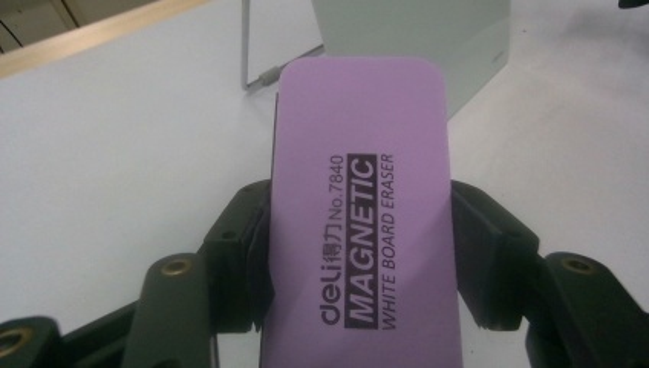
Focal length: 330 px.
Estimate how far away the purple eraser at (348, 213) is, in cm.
8.1
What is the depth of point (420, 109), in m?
0.086
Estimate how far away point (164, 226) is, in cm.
20.5
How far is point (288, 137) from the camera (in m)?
0.086
